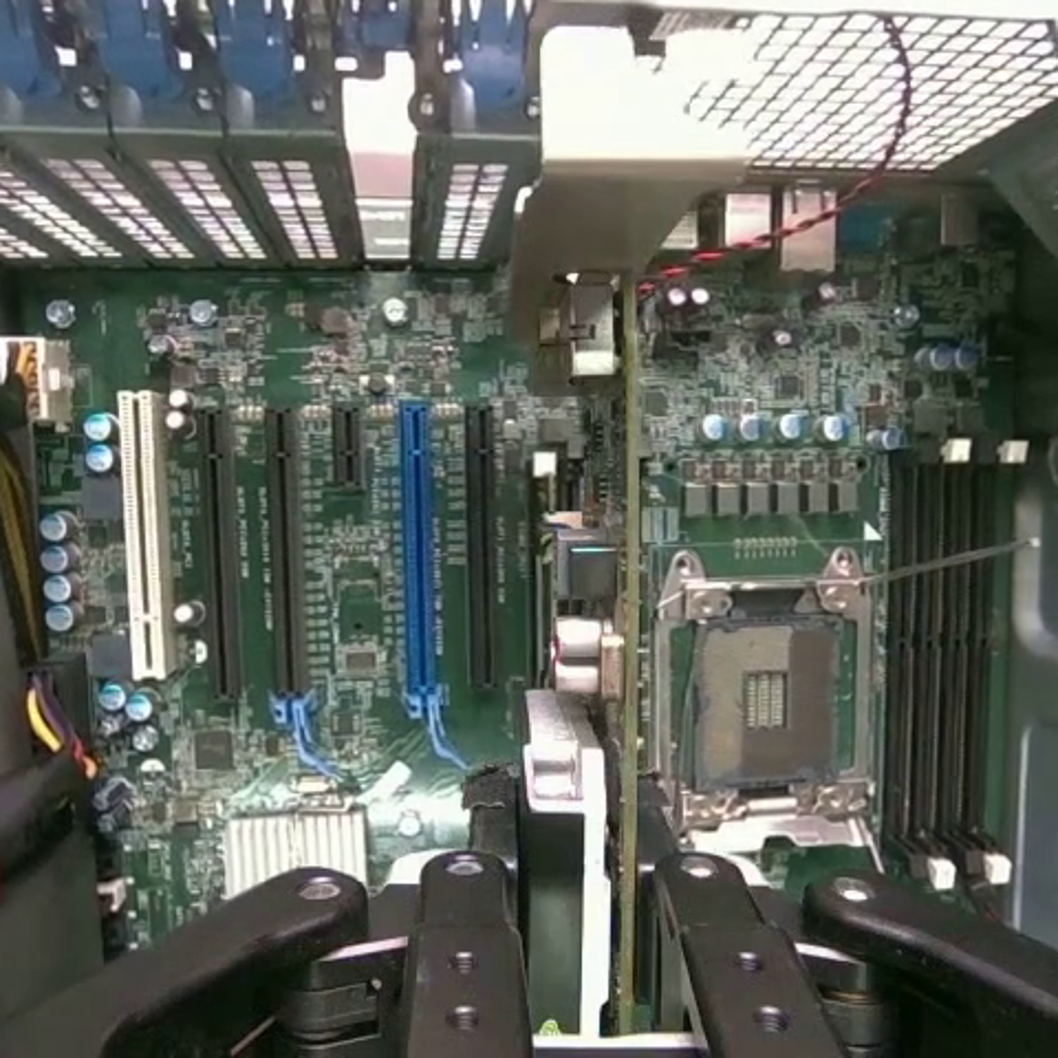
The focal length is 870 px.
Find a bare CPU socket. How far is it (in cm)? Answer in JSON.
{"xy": [761, 686], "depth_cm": 29.4}
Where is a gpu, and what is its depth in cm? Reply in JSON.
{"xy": [627, 574], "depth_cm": 13.2}
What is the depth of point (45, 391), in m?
0.240
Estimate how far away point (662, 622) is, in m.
0.287
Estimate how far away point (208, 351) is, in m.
0.266
